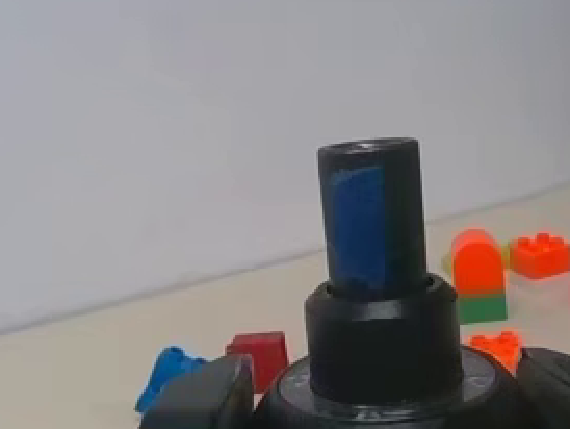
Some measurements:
Q1. Let me know the depth of point (192,417). Report lengths in cm. No need to be exact.
A1. 8

Q2. Let me know the depth of point (111,296). Report lengths in cm. No need to be exact.
A2. 69

Q3. Let me know the depth of point (383,248). Report lengths in cm. No need to be exact.
A3. 8

Q4. Let me know the depth of point (130,278). Report lengths in cm. No need to be exact.
A4. 70

Q5. Let me know the depth of point (69,298). Report lengths in cm. No need to be exact.
A5. 68

Q6. Let me know the depth of point (254,413). Report lengths in cm. No need to be exact.
A6. 9

